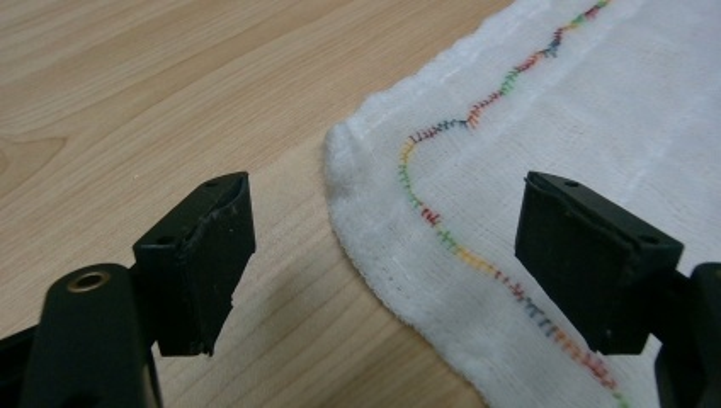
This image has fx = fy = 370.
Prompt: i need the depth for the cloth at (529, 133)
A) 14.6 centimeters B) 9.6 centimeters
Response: A

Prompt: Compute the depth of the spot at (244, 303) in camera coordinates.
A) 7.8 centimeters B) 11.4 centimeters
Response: B

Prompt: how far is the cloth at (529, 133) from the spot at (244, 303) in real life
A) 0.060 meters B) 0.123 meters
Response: B

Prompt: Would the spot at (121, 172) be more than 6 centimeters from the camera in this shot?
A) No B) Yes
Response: B

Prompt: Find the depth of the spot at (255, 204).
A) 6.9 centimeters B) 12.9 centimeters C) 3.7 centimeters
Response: B

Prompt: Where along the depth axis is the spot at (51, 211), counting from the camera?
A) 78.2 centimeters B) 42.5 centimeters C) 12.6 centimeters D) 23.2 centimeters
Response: C

